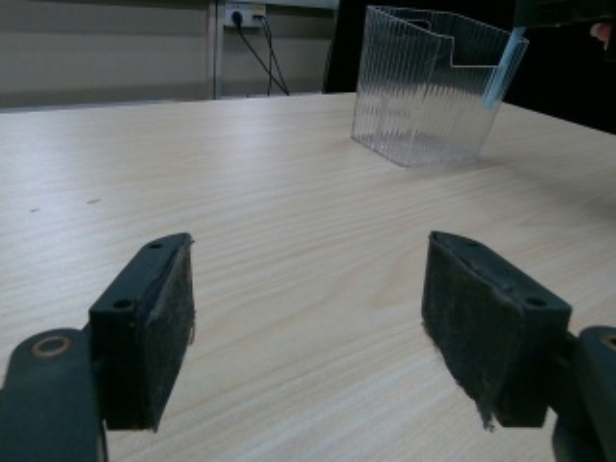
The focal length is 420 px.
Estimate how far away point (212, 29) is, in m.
1.526
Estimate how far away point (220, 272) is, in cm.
21.0
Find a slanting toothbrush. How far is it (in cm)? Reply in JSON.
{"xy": [503, 66], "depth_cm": 34.1}
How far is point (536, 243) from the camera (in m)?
0.269
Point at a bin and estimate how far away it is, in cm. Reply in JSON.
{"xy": [428, 87], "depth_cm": 31.7}
